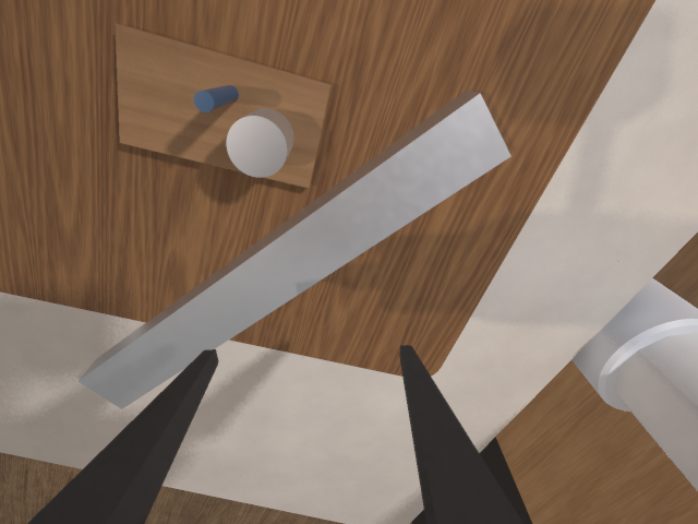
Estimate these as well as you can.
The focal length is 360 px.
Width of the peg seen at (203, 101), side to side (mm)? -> about 8 mm
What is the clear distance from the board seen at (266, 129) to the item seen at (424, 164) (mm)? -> about 9 mm
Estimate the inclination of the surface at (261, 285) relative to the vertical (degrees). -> about 90 deg
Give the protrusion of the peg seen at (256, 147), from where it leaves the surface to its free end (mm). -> about 28 mm
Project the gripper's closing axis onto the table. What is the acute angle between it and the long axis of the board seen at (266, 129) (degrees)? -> about 17 deg
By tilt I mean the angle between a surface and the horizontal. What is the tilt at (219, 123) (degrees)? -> about 0 deg
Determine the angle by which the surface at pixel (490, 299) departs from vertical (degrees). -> about 89 deg
